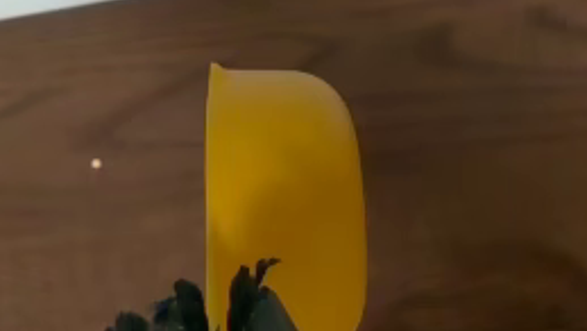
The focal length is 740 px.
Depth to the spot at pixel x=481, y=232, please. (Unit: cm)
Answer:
About 45.2 cm
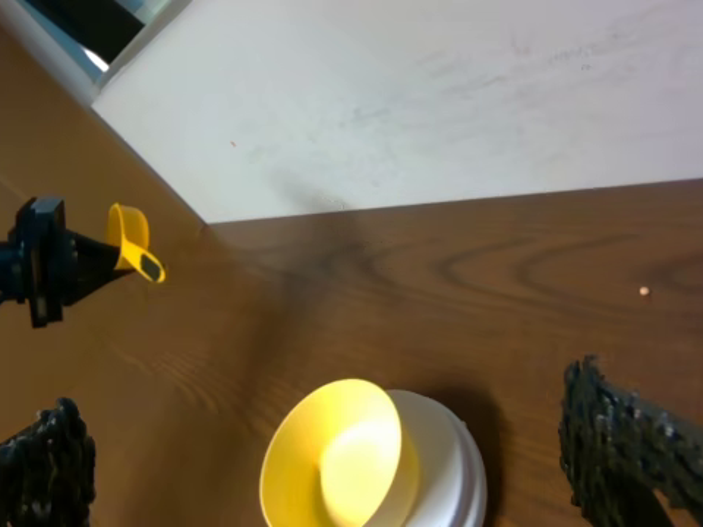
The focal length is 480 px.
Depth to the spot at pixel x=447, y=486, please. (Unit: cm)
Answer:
About 31.7 cm
